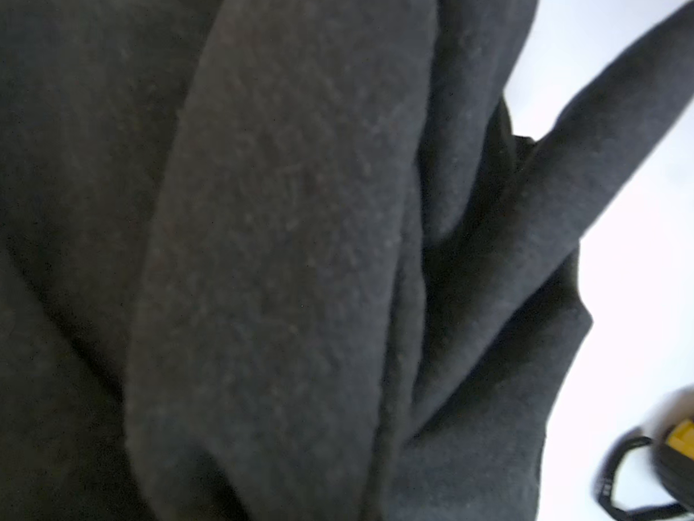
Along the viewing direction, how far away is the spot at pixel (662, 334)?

The depth is 27.7 cm.

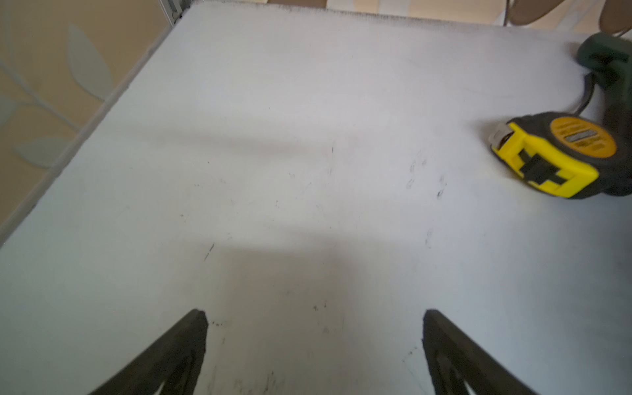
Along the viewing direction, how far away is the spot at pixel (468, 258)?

The depth is 15.6 cm.

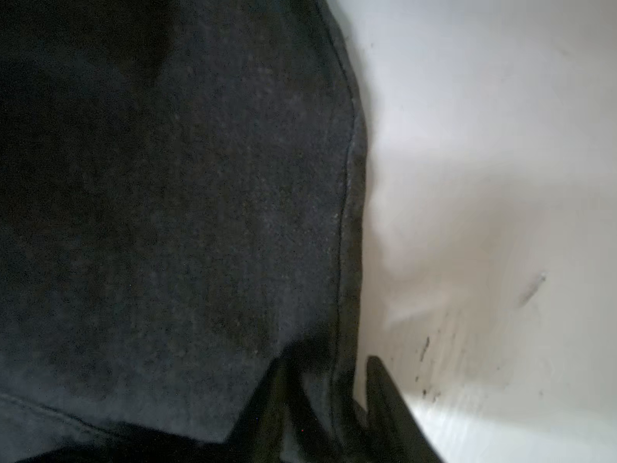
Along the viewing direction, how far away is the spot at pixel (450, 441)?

The depth is 10.3 cm.

